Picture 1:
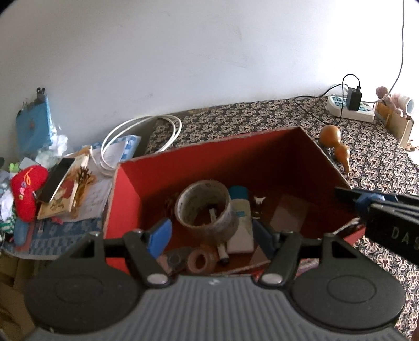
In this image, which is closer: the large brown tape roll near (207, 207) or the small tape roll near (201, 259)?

the small tape roll

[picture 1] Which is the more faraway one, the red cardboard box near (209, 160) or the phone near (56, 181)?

the phone

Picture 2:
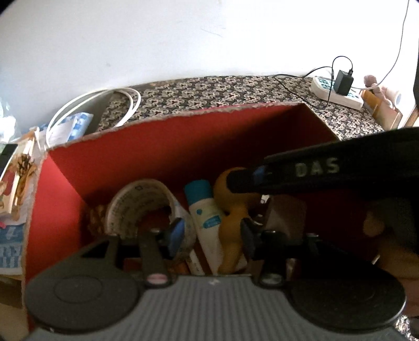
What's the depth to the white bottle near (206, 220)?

8.5 inches

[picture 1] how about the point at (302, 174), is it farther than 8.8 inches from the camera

yes

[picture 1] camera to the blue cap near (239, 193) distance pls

13.1 inches

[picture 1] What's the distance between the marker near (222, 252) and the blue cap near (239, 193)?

4.2 inches

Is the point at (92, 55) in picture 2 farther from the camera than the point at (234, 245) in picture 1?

yes

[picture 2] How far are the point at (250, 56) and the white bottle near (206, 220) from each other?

18.7 inches

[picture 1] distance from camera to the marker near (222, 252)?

10.7 inches

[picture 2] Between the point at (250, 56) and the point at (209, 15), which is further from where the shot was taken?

the point at (250, 56)

